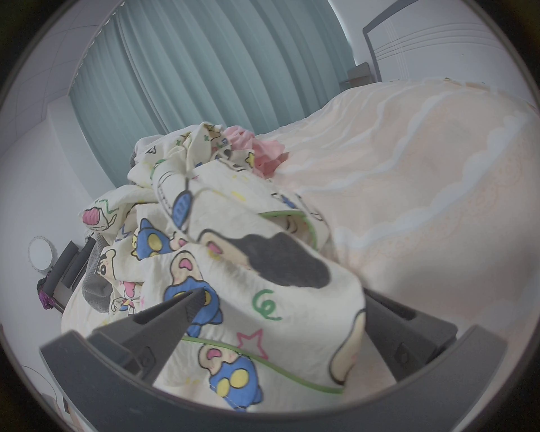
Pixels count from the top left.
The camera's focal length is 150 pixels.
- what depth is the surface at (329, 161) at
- about 7.3 inches
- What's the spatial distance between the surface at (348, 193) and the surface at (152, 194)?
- about 7.0 inches
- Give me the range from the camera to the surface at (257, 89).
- about 34.0 inches
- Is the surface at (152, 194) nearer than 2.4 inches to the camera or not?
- no
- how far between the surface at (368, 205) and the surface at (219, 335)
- about 5.6 inches
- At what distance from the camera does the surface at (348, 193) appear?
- about 5.0 inches
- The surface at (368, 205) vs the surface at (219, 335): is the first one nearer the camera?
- no
